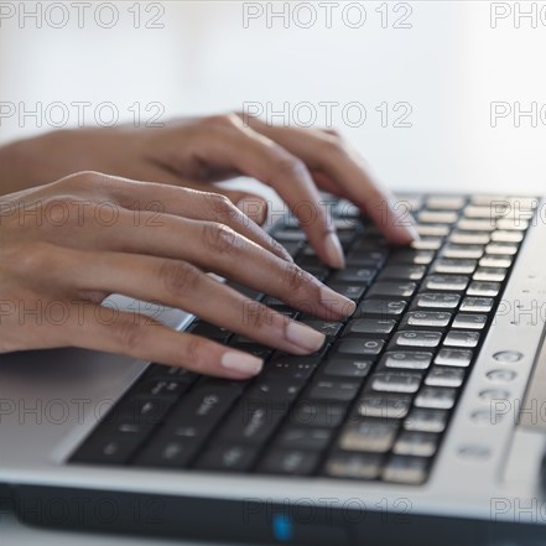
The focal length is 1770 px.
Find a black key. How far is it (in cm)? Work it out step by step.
Position in the image: (109, 447)
Endpoints: (72, 457), (146, 436)
Apparent size = √((146 − 72)² + (457 − 436)²) = 77 px
True size ≈ 2.4 cm
Depth = focal length × true size ÷ apparent size = 1770 × 2.4 ÷ 77 = 55.2 cm
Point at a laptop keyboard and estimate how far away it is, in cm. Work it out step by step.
Position in the image: (357, 359)
Endpoints: (71, 459), (535, 203)
Apparent size = √((535 − 71)² + (459 − 203)²) = 530 px
True size ≈ 17.5 cm
Depth = focal length × true size ÷ apparent size = 1770 × 17.5 ÷ 530 = 58.4 cm
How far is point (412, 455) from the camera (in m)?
0.532
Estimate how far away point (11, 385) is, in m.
0.607
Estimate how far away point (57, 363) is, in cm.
62.4
